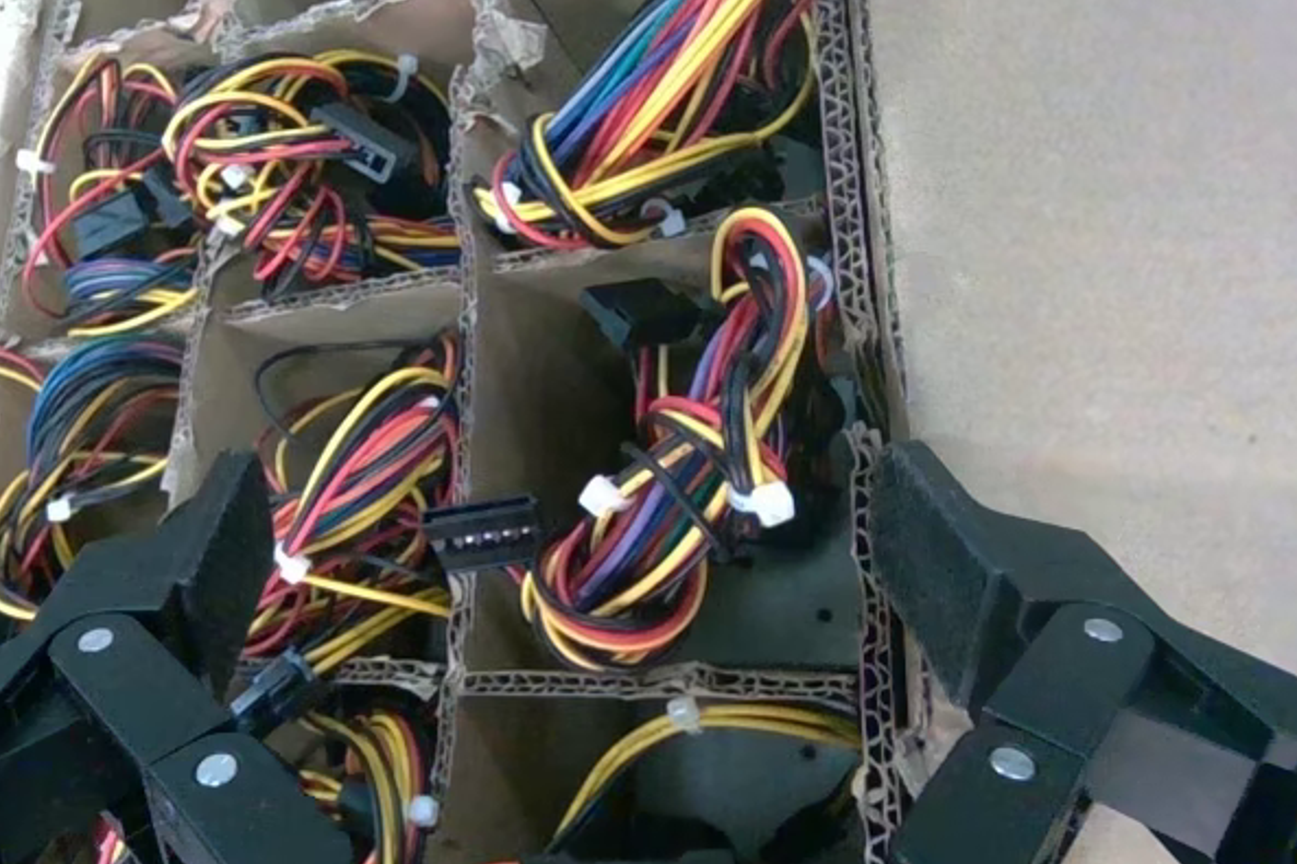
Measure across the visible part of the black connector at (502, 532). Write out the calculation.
Actual size ≈ 2.2 cm
Opposite edges: (432, 544), (542, 526)
Size in pixels = √((542 − 432)² + (544 − 526)²) = 111 px
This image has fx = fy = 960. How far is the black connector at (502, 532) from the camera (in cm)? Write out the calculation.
Depth = focal length × actual size / size in pixels = 960 × 2.2 / 111 = 19.0 cm
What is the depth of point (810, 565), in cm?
26.6
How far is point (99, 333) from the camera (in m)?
0.26
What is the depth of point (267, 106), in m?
0.23
